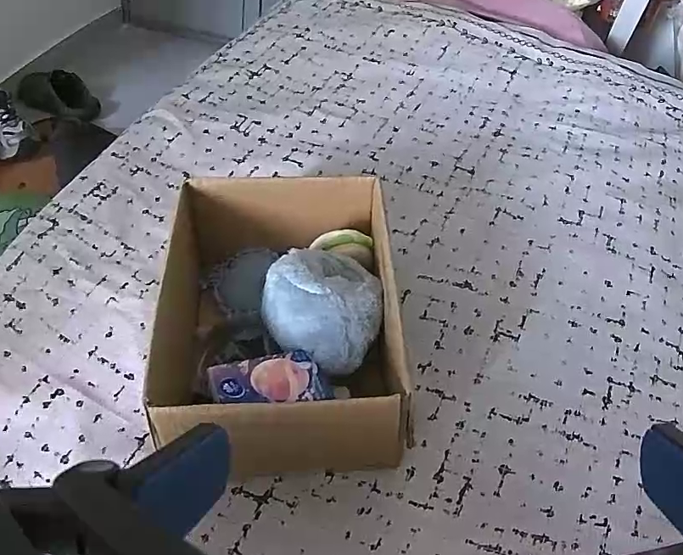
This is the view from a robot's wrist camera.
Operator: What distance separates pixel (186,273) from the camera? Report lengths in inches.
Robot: 18.6 in from the camera.
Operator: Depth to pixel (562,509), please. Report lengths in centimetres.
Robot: About 39.0 cm from the camera.
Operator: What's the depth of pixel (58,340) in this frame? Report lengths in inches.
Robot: It's 18.8 in away.
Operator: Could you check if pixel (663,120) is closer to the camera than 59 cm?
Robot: No
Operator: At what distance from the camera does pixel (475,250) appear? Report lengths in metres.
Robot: Pixel (475,250) sits about 0.561 m away.
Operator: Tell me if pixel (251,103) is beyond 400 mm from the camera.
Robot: Yes
